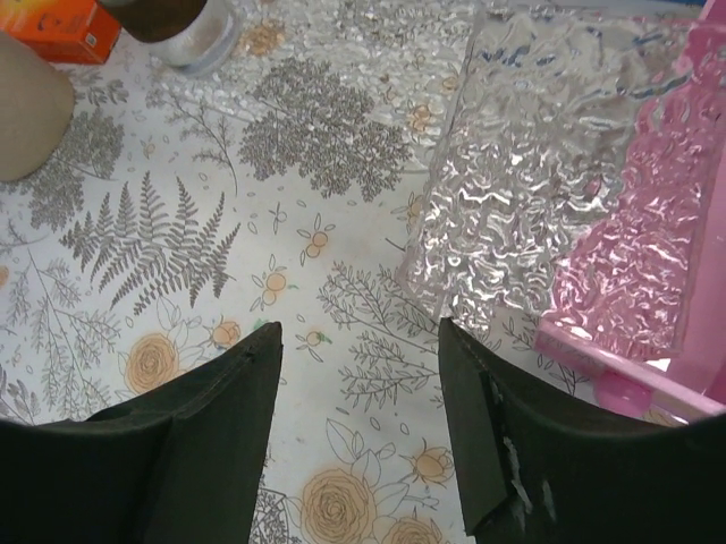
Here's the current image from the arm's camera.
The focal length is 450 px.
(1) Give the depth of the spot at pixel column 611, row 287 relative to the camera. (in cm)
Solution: roughly 12.4 cm
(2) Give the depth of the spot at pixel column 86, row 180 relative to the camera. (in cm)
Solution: roughly 34.1 cm
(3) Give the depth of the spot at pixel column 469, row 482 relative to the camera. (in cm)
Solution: roughly 10.6 cm
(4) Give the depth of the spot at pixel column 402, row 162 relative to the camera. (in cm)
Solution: roughly 25.9 cm
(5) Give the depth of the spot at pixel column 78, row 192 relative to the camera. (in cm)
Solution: roughly 34.1 cm
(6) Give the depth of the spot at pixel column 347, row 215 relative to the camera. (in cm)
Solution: roughly 26.2 cm
